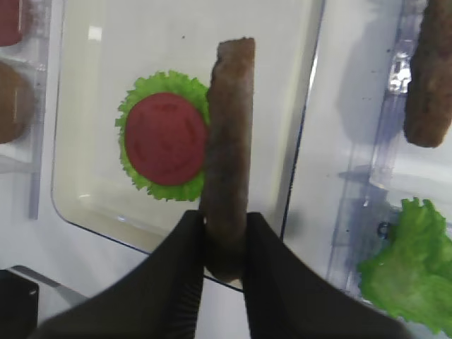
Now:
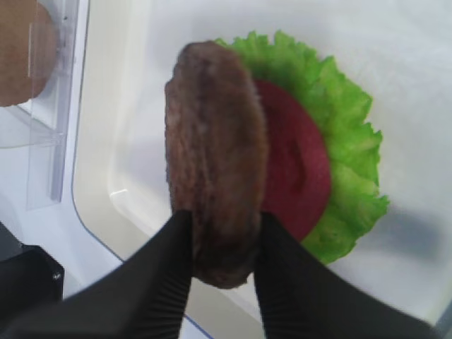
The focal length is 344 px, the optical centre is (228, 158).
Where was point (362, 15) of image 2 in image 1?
[207, 58]
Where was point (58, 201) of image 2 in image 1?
[35, 219]
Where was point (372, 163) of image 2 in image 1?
hidden
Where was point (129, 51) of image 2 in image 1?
[86, 96]
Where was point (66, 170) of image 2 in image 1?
[40, 192]
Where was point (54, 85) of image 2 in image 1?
[30, 130]
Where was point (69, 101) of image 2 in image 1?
[41, 139]
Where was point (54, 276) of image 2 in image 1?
[30, 292]
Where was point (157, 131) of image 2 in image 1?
[109, 141]
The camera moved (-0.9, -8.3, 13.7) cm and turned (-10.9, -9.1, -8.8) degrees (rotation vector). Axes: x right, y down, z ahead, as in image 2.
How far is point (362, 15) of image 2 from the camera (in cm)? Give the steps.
Match in image 1: (207, 58)
Lens distortion: small
Corrected for the turn = (207, 58) rotated by (10.9, 9.1, 8.8) degrees = (285, -17)
Shift in x = 285 - 362 = -77 px
Pixels from centre = 285 - 228 = 57 px
Depth = (focal length · move right - pixels from centre · move ahead) / shift = (344 · (-0.9) - 57 · 13.7) / (-77) = (-309.6 - 780.9) / (-77) = -1090.5 / (-77) = 14.2 cm
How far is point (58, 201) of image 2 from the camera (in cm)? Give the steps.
Match in image 1: (35, 219)
Lens distortion: small
Corrected for the turn = (35, 219) rotated by (10.9, 9.1, 8.8) degrees = (101, 127)
Shift in y = 127 - 201 = -74 px
Pixels from centre = 127 - 158 = -31 px
Depth = (focal length · move down - pixels from centre · move ahead) / shift = (344 · (-8.3) - (-31) · 13.7) / (-74) = (-2855.2 - (-424.7)) / (-74) = -2430.5 / (-74) = 32.8 cm
